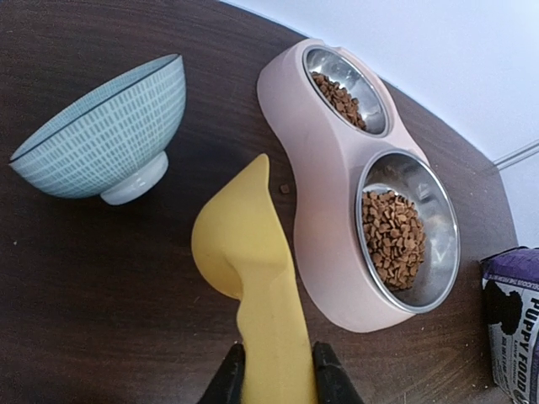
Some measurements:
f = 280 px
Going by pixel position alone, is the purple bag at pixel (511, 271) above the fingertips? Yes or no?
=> yes
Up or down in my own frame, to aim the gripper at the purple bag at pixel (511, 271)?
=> down
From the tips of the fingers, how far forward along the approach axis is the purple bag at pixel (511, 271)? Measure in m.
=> around 0.189 metres
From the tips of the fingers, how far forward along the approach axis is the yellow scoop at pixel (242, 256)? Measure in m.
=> around 0.033 metres
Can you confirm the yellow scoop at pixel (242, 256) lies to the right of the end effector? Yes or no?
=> no
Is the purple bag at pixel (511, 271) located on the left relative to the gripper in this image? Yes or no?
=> no
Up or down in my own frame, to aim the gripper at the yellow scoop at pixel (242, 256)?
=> up
